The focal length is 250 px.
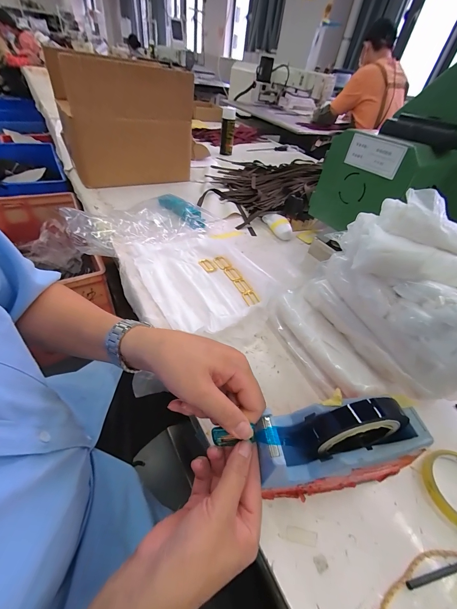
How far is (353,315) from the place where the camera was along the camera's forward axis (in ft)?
1.207

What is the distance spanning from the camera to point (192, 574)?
18.1cm

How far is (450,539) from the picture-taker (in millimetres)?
282

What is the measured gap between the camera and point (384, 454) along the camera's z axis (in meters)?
0.264

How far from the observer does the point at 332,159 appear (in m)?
0.434

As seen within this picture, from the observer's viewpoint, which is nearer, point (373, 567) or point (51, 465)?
point (51, 465)

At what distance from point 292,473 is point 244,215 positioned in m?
0.736

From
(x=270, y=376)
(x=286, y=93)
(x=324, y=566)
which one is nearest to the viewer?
(x=324, y=566)

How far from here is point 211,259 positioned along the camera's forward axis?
63.0 cm

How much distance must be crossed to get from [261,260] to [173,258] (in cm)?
22.2

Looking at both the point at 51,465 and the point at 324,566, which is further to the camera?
the point at 324,566

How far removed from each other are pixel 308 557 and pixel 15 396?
326 mm

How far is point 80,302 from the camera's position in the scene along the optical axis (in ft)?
1.093

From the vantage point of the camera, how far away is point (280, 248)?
0.704m

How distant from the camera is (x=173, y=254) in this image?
60.2cm

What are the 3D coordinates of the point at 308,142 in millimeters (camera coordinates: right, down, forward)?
(556, -1122, 1758)

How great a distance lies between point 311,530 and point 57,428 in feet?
0.960

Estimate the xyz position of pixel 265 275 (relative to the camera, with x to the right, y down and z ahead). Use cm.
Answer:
(8.0, -6.2, 54.8)

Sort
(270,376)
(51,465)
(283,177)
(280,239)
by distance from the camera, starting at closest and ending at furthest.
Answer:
1. (51,465)
2. (270,376)
3. (280,239)
4. (283,177)

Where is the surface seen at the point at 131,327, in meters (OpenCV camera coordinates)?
(-0.107, 0.025, 0.279)

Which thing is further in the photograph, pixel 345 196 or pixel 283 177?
pixel 283 177

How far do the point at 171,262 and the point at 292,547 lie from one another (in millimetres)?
518

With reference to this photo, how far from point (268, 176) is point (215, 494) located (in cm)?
109.6
